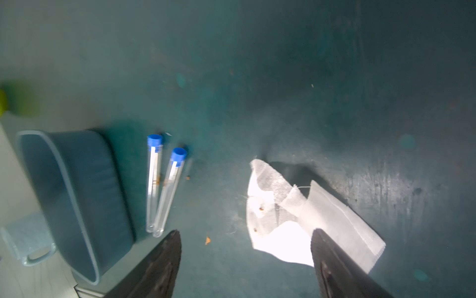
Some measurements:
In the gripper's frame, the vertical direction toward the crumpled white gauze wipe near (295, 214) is down.
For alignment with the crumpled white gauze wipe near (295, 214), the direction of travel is right.
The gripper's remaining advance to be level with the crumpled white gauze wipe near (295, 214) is 5.0 cm.
